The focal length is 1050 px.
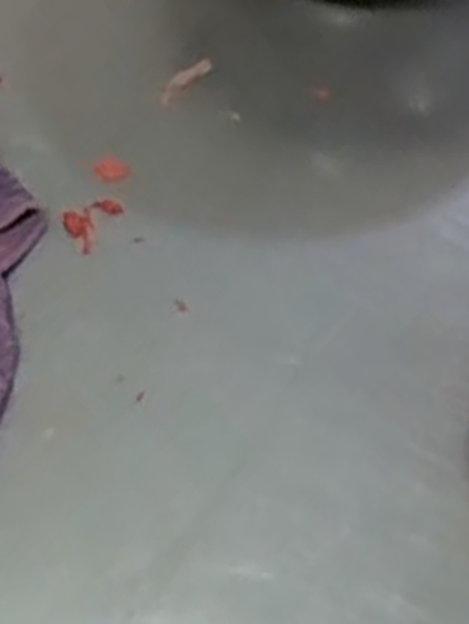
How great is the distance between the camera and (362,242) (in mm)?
571

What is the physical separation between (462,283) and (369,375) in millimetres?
76

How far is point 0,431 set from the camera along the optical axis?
1.726ft

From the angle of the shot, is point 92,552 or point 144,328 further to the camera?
point 144,328

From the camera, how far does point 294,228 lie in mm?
586

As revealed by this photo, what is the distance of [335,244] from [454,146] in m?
0.10

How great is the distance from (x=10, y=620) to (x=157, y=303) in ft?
0.55

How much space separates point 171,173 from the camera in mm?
602

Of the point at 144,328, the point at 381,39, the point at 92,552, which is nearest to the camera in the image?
the point at 92,552

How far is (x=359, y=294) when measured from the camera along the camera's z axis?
0.55 meters

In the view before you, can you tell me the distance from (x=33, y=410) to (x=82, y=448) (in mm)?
33

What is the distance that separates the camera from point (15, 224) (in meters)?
0.57

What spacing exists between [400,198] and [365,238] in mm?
39

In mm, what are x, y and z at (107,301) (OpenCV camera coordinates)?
(-65, -6, 555)

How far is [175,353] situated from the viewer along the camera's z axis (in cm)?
53.7

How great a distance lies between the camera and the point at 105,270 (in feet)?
1.85

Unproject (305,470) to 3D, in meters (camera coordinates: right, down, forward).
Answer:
(0.034, 0.076, 0.506)

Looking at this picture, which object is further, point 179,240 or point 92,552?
point 179,240

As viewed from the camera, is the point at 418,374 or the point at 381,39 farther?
the point at 381,39

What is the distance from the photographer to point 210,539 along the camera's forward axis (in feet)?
1.62

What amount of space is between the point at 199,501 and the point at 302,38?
33.5 cm

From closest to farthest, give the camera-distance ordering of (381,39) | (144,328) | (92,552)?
1. (92,552)
2. (144,328)
3. (381,39)

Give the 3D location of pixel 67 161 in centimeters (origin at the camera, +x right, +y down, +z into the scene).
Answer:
(-9.3, -8.4, 59.9)
